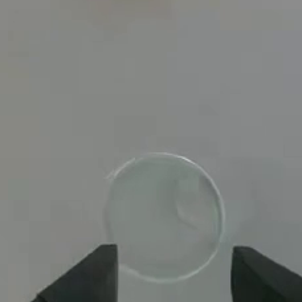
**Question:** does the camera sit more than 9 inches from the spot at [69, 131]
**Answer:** yes

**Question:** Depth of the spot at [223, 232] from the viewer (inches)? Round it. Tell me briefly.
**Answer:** The spot at [223, 232] sits about 11 inches away.

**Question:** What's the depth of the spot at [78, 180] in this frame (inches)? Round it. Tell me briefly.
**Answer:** It's roughly 12 inches from the lens.

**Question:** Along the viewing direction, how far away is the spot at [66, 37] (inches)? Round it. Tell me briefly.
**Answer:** About 13 inches.

